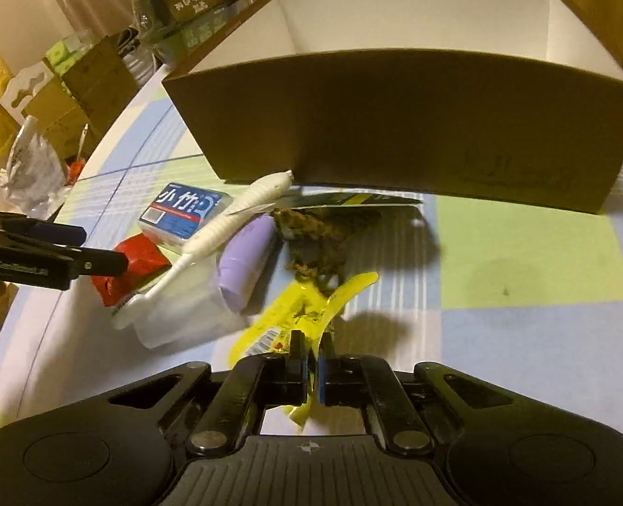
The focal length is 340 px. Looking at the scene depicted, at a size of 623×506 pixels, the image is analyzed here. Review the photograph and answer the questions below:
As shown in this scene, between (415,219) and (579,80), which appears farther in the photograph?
(415,219)

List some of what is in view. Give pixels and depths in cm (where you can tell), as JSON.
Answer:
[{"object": "counter", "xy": [517, 344], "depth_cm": 17.1}, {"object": "yellow packet", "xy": [305, 312]}]

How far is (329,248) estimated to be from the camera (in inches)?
8.81

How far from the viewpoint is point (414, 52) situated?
0.153 m

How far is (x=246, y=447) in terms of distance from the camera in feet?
0.177

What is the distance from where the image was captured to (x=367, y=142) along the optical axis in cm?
22.3

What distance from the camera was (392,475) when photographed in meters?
0.047

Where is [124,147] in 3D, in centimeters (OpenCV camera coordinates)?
(-26.5, -15.0, 42.3)

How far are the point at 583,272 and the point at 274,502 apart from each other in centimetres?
23.5

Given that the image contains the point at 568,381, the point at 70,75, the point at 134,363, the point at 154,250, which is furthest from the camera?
the point at 70,75

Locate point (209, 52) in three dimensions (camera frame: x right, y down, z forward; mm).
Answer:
(-90, -179, 260)

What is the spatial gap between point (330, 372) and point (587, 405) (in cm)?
16.8

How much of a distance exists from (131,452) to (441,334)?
17.8 centimetres

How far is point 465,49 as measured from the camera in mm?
334

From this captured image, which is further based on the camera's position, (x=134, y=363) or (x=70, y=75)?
(x=70, y=75)

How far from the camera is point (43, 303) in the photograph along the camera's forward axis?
0.288 metres

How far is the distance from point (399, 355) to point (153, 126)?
441mm

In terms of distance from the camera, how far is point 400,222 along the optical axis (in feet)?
0.786
